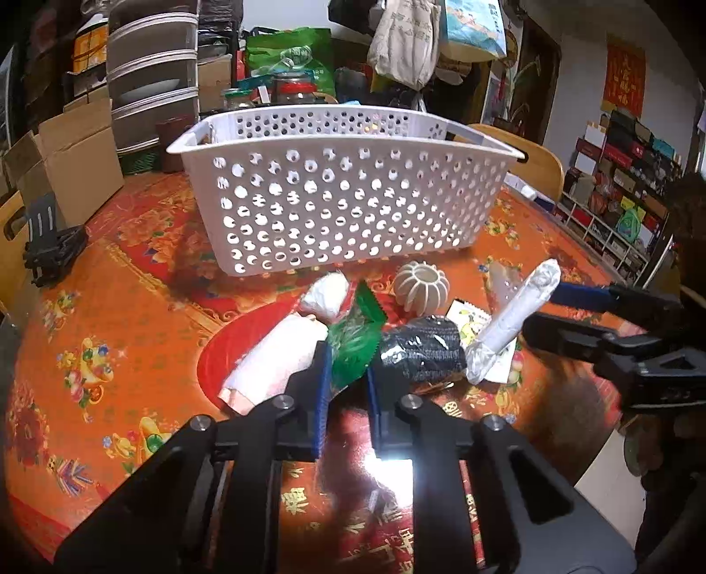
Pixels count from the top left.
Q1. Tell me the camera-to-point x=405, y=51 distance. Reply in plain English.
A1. 0.662m from the camera.

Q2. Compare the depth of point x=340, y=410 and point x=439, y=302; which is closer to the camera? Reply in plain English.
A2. Point x=340, y=410 is closer to the camera.

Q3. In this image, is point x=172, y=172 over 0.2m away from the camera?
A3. Yep

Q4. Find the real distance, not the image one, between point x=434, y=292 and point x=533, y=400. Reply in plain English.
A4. 0.117m

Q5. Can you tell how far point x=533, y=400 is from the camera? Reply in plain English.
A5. Roughly 0.154m from the viewpoint.

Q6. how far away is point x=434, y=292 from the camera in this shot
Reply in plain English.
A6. Close to 0.188m.

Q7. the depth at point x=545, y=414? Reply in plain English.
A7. Approximately 0.143m.

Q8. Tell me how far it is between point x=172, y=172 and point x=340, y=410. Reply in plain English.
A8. Somewhere around 0.537m.

